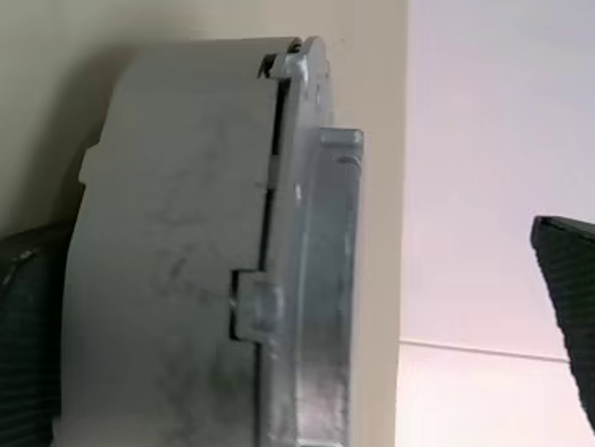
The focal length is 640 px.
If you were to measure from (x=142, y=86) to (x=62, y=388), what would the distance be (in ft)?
0.141

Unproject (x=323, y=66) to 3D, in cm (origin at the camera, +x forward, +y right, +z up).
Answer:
(10.2, 0.4, 2.5)

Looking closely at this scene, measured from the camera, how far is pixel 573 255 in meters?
0.095

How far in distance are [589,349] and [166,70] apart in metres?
0.071

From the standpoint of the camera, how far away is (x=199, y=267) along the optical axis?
0.248 feet

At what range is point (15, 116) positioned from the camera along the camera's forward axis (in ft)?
0.303

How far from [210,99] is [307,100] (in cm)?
1.4

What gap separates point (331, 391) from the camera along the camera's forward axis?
8.3cm

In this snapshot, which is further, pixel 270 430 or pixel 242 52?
pixel 242 52

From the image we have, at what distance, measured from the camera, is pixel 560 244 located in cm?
9.9

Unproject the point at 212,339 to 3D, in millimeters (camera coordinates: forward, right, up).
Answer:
(73, -10, -13)

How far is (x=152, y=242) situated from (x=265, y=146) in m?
0.019

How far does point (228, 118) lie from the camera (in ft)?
0.282

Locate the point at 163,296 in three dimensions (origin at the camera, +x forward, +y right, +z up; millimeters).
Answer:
(75, -16, -9)

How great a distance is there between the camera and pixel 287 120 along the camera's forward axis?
84 mm

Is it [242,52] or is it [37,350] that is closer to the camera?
[37,350]

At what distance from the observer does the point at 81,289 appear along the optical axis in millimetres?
77

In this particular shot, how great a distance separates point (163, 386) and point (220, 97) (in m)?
0.039

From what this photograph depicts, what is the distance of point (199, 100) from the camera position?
0.088 metres
